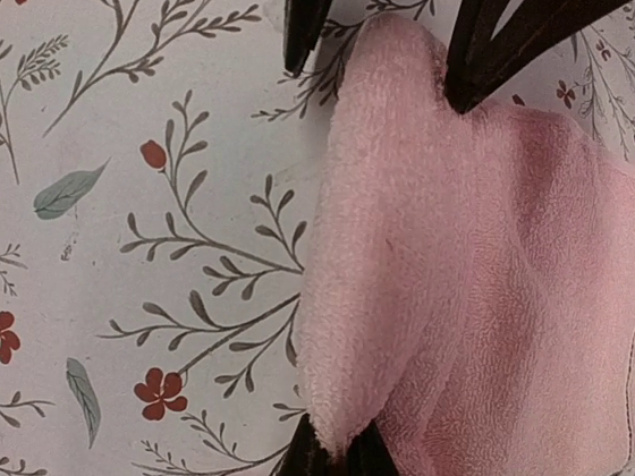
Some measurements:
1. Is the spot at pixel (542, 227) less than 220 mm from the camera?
yes
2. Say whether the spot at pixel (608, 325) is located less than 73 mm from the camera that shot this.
no
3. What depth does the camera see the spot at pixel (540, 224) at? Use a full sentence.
Relative to the camera, the spot at pixel (540, 224) sits at a depth of 130 mm.
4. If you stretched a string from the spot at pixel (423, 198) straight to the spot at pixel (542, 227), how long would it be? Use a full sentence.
In the real scene, the spot at pixel (423, 198) and the spot at pixel (542, 227) are separated by 66 mm, point to point.
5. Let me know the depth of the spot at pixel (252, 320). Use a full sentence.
The spot at pixel (252, 320) has a depth from the camera of 119 mm.
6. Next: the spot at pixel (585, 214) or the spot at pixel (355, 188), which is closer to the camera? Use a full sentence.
For the spot at pixel (585, 214) versus the spot at pixel (355, 188), closer to the camera is the spot at pixel (355, 188).
